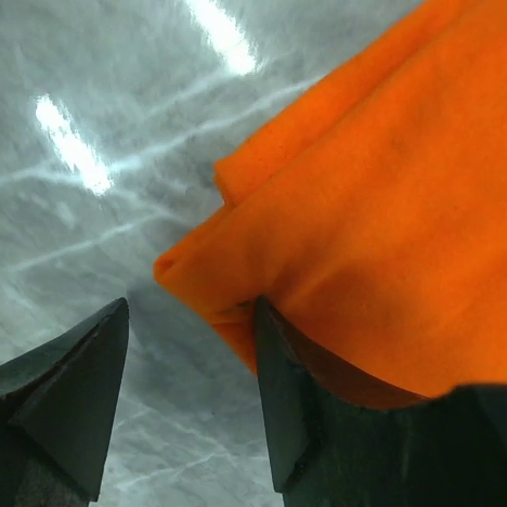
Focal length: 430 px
the orange cloth located at 391,206 offset from the gripper tips along pointing direction (m)	0.012
gripper lateral delta to the orange cloth located at 391,206 (m; use signs: + is right)	0.061
